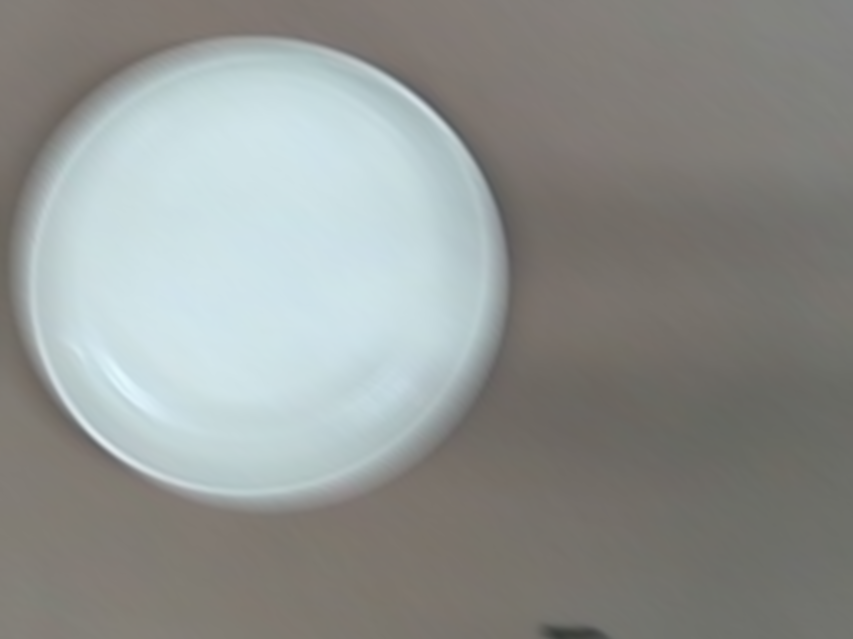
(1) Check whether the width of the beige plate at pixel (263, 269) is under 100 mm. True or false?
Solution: false
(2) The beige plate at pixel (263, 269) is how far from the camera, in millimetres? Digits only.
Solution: 549
